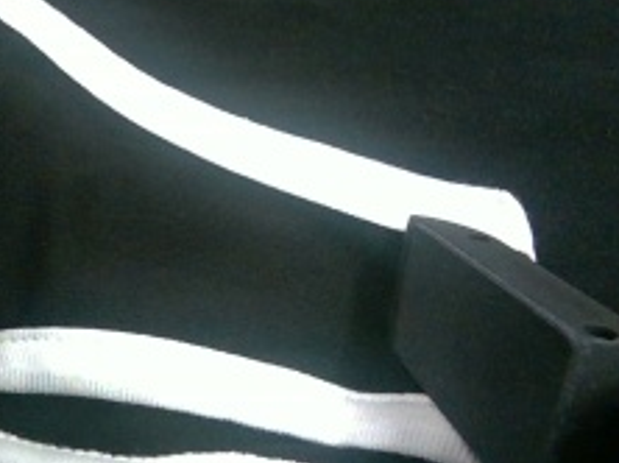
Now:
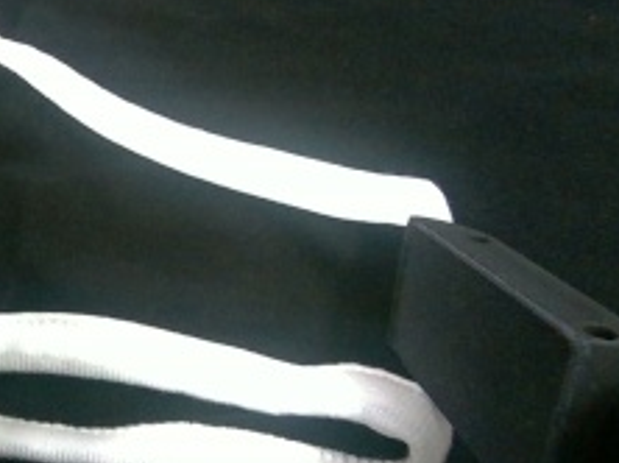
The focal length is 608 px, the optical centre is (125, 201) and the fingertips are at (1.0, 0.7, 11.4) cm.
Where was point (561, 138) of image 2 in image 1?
out of view
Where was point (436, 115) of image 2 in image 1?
[507, 116]
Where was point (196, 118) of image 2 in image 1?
[241, 108]
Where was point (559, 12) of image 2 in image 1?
out of view
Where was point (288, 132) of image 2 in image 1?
[344, 129]
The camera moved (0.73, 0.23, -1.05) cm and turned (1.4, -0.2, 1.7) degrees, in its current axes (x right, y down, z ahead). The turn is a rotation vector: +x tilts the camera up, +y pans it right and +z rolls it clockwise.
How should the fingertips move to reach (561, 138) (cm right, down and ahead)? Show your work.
In image 1: out of view, so can't triangulate
Depth by eye ≈ 13.5 cm
Right of the camera = (x - centre x) * depth / focal length = (561 - 125) * 13.5 / 608 = 9.7 cm
Down from the camera = (y - centre y) * depth / focal length = (138 - 201) * 13.5 / 608 = -1.4 cm
Offset = (right, down, depth) - fingertips = (9.7, -1.4, 13.5) - (1.0, 0.7, 11.4) = (8.7, -2.1, 2.1) cm
Would closing now pinch that exact spot? no
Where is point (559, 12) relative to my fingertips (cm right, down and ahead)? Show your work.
In image 1: out of view, so can't triangulate
Depth by eye ≈ 15.7 cm
Right of the camera = (x - centre x) * depth / focal length = (559 - 125) * 15.7 / 608 = 11.2 cm
Down from the camera = (y - centre y) * depth / focal length = (12 - 201) * 15.7 / 608 = -4.9 cm
Offset = (right, down, depth) - fingertips = (11.2, -4.9, 15.7) - (1.0, 0.7, 11.4) = (10.2, -5.6, 4.3) cm
Would closing now pinch that exact spot? no
